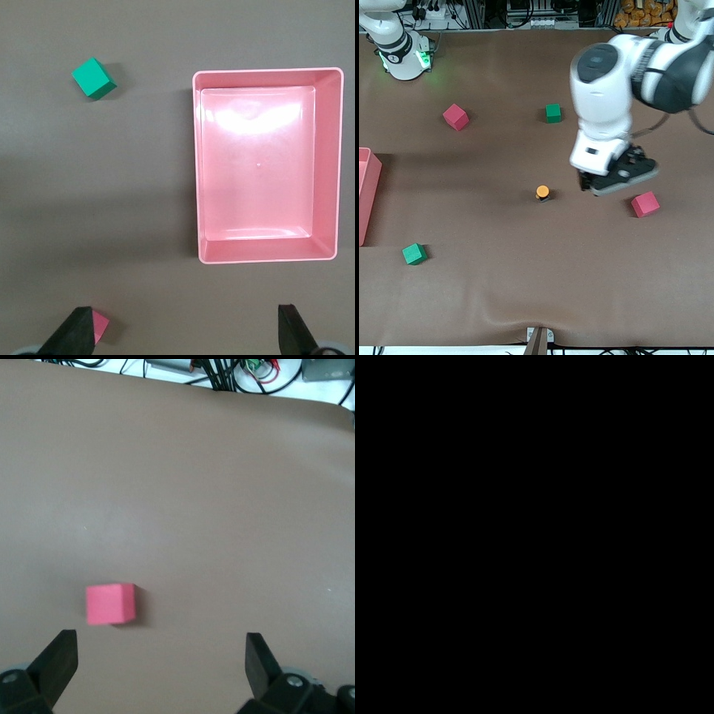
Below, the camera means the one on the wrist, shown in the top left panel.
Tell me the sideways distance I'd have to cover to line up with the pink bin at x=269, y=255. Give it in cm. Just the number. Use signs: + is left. -12.8
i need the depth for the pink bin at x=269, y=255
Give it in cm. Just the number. 56.9
